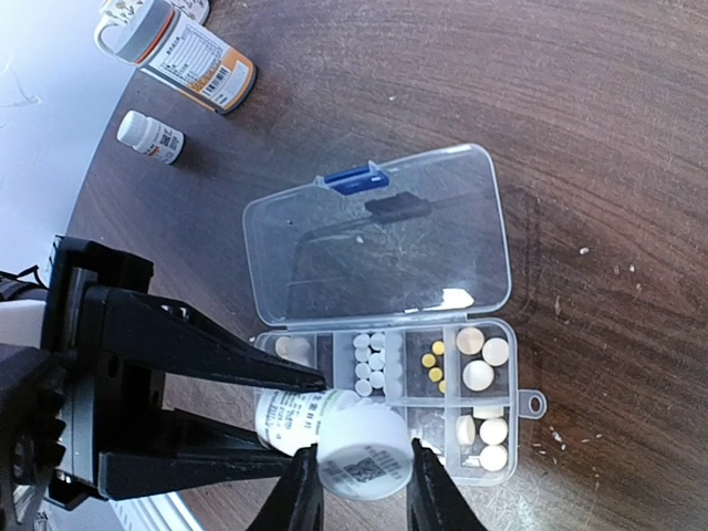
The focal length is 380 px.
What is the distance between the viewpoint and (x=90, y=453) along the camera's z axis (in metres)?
0.090

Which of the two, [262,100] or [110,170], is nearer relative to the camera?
[262,100]

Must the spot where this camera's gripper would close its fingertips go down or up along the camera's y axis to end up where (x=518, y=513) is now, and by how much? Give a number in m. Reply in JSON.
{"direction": "down", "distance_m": 0.050}

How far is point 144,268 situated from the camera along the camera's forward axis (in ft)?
0.455

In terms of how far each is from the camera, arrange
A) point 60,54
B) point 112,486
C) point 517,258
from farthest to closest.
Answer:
point 60,54 > point 517,258 > point 112,486

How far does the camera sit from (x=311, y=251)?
204 millimetres

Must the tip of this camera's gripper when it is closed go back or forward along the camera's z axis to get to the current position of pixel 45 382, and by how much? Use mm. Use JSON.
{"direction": "back", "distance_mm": 31}

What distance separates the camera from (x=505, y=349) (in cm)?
13.8

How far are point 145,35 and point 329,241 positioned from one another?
18.8 centimetres

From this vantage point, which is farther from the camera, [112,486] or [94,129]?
[94,129]

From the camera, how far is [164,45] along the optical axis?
202 millimetres

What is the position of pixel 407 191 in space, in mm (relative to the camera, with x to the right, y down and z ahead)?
(24, -34, 180)

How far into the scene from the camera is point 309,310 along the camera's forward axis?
196 mm

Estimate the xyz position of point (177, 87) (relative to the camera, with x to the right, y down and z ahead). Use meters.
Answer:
(-0.137, -0.131, 0.239)

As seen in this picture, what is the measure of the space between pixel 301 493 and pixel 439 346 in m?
0.100

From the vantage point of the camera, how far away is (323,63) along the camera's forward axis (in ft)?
0.765

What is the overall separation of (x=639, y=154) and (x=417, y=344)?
13.0 centimetres

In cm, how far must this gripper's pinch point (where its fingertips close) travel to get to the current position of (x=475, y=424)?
6.5

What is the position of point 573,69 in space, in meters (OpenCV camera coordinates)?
(0.104, -0.094, 0.145)

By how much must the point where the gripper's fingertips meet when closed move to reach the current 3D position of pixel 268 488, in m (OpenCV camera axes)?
(-0.055, 0.078, 0.096)

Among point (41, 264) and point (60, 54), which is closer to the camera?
point (60, 54)

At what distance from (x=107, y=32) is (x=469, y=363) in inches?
20.18

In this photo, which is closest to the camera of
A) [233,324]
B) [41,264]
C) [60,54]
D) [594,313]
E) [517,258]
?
[594,313]

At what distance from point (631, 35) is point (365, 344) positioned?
20.7 cm

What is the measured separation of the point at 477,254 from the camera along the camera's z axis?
0.513 feet

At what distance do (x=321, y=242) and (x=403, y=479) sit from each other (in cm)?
13.9

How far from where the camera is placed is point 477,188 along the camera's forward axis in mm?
162
